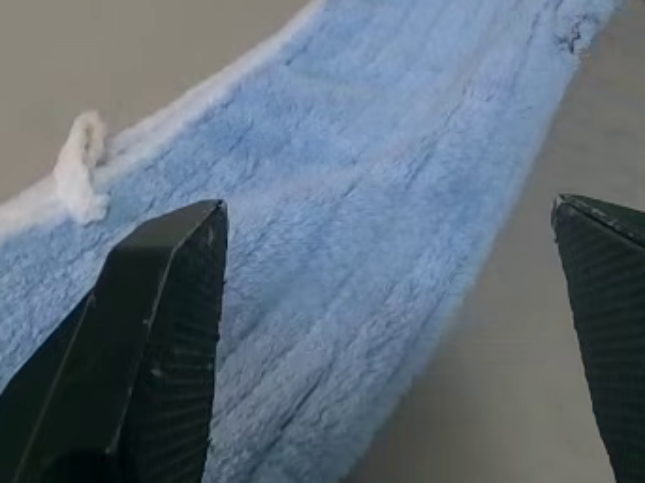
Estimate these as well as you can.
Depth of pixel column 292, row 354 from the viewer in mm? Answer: 173 mm
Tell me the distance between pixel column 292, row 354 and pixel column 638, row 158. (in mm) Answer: 160 mm
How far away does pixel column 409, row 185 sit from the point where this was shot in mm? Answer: 211 mm
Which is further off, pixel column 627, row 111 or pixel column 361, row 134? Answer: pixel column 627, row 111
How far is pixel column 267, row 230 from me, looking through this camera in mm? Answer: 198 mm
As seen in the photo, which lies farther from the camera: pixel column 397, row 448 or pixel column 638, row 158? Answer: pixel column 638, row 158
